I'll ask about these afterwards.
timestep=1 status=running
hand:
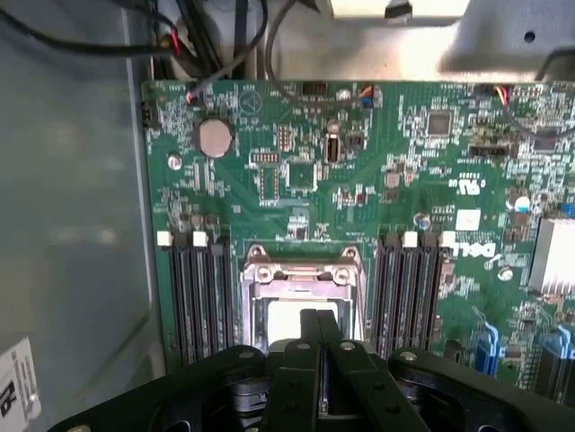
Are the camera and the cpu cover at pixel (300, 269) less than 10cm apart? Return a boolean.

False

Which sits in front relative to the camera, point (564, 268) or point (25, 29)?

Point (25, 29).

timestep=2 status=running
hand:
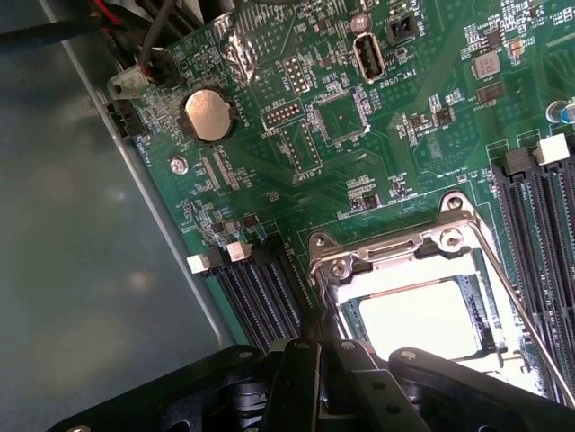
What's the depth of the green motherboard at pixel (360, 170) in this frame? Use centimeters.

13.9cm.

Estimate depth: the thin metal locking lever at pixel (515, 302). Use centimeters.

13.9cm.

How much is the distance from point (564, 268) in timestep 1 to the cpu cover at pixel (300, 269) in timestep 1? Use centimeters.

14.6cm.

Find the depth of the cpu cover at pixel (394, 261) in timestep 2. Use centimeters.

14.2cm.

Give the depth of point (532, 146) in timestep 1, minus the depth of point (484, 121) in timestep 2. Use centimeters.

6.7cm.

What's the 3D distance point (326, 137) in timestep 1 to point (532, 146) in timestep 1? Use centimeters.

11.3cm.

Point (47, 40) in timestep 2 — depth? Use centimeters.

10.5cm.

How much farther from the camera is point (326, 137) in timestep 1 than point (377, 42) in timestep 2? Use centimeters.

6.3cm.

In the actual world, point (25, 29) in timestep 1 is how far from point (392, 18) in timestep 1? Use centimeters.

11.2cm.

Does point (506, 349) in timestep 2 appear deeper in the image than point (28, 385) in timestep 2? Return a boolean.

True

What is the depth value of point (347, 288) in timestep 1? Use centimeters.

20.9cm.

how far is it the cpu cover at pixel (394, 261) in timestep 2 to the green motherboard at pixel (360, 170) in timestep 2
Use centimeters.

3.9cm.

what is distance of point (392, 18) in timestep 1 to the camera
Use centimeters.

10.5cm.

